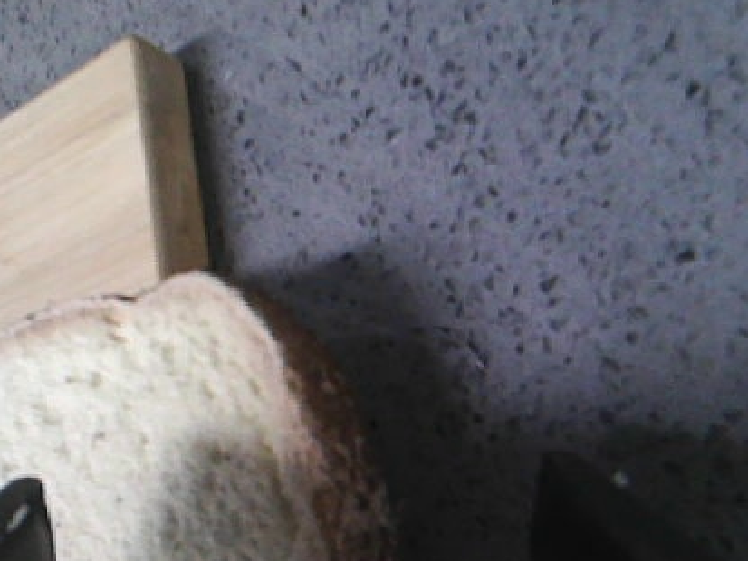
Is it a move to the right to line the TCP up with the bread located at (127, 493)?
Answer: No
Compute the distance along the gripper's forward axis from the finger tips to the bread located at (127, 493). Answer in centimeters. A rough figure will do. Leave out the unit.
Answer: 3
